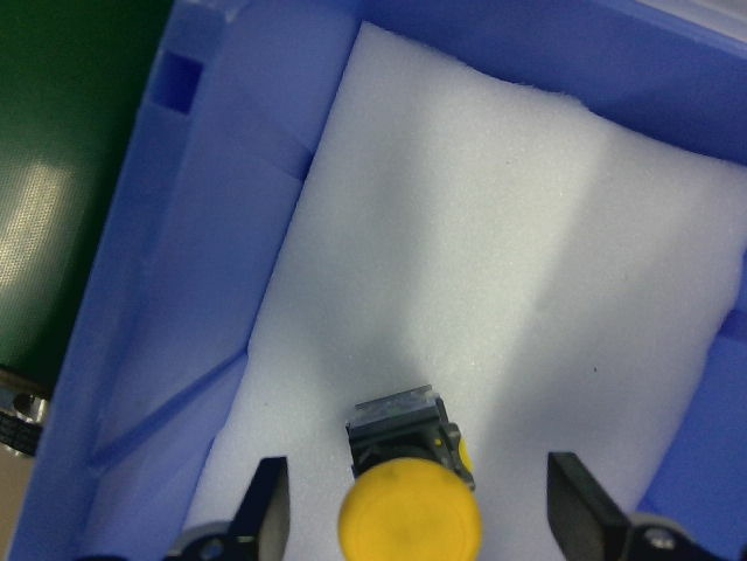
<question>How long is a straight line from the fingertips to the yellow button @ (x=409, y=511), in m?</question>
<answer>0.028 m.</answer>
